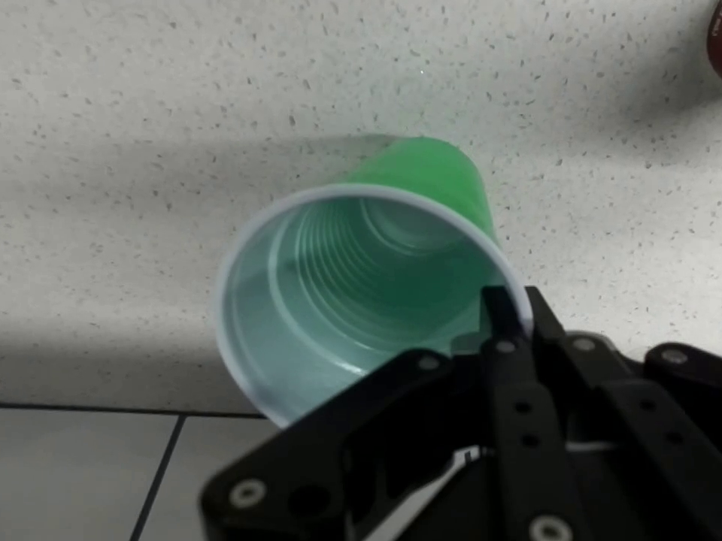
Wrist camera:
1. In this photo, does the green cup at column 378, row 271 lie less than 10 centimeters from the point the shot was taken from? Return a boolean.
false
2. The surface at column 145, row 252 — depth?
In this image, the depth of the surface at column 145, row 252 is roughly 33.5 centimeters.
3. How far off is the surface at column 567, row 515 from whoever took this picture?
The surface at column 567, row 515 sits 6.9 centimeters from the camera.
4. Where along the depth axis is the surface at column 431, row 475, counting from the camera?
From the viewpoint of this photo, the surface at column 431, row 475 is 12.0 centimeters away.
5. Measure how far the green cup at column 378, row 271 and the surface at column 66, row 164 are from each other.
The segment joining the green cup at column 378, row 271 and the surface at column 66, row 164 has a length of 18.7 centimeters.
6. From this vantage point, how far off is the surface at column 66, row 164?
Seen from the camera, the surface at column 66, row 164 lies at a depth of 30.4 centimeters.
